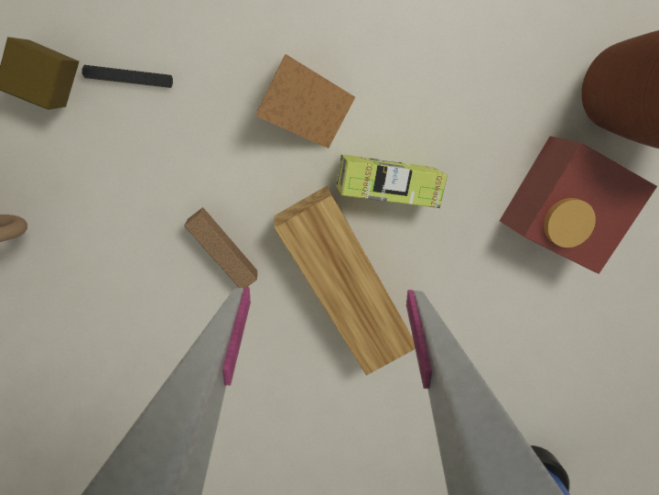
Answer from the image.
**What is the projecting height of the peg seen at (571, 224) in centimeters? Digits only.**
0.6

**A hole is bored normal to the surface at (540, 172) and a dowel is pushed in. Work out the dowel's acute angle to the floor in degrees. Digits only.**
0

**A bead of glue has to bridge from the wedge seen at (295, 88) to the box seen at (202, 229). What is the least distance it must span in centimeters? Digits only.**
8.6

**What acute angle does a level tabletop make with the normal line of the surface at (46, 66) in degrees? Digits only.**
90

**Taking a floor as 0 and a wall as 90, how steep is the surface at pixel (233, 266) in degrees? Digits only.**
0

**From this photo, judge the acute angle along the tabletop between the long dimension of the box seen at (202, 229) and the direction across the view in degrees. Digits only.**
54

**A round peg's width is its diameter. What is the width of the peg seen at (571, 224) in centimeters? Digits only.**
3.7

